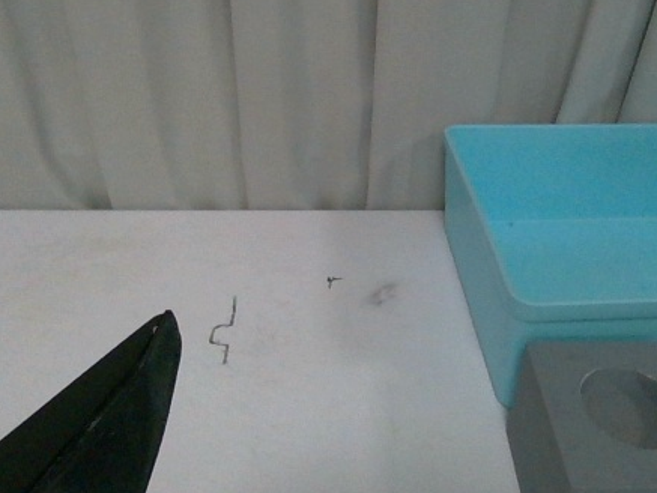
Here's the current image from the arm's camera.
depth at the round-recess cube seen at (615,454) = 28.0 centimeters
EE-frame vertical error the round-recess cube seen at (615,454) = down by 17.7 centimeters
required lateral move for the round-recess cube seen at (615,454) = right
